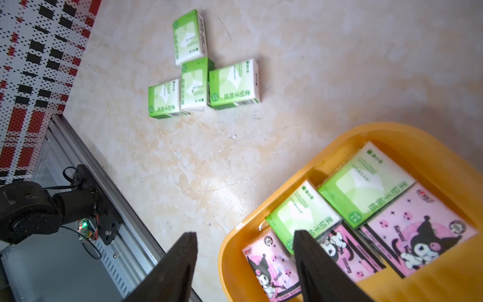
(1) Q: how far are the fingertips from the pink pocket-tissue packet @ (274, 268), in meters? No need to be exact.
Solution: 0.14
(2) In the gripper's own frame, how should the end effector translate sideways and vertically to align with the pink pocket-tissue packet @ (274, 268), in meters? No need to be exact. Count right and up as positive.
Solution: 0.04, -0.12
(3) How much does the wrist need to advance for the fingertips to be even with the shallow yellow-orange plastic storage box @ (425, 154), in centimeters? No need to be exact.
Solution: 6
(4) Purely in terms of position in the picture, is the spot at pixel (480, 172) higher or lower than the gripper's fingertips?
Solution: higher
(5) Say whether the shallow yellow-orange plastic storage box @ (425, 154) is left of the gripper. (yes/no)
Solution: no
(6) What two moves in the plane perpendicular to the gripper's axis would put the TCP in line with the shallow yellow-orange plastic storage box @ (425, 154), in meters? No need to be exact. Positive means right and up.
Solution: 0.15, 0.02
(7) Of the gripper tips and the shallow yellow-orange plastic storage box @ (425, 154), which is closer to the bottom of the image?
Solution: the gripper tips
